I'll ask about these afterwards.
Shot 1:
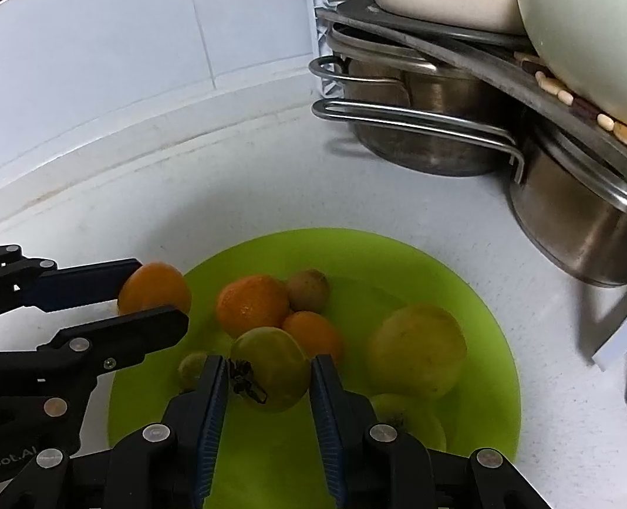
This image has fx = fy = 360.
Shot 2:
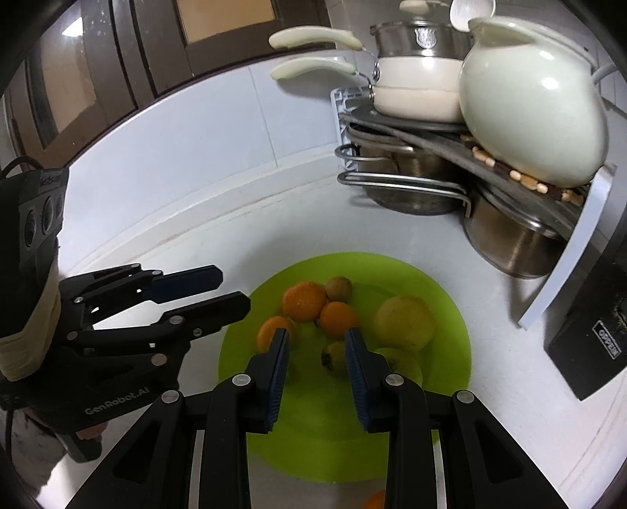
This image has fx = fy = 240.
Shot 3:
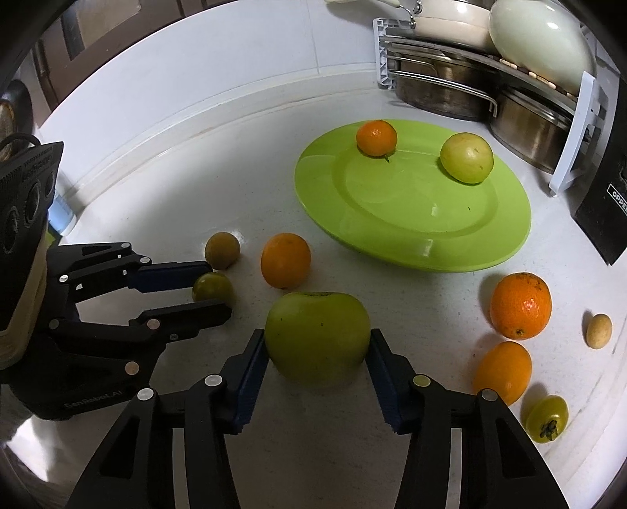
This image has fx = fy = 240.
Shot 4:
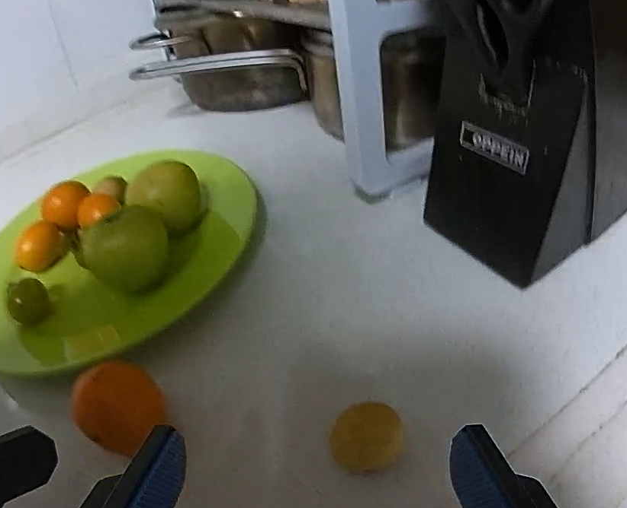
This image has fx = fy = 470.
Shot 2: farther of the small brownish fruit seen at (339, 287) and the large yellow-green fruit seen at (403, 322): the small brownish fruit
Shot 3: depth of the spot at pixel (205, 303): 12 cm
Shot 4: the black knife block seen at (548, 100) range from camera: 18 cm
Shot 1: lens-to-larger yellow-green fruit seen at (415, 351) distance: 15 cm
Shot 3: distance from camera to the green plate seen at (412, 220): 17 cm
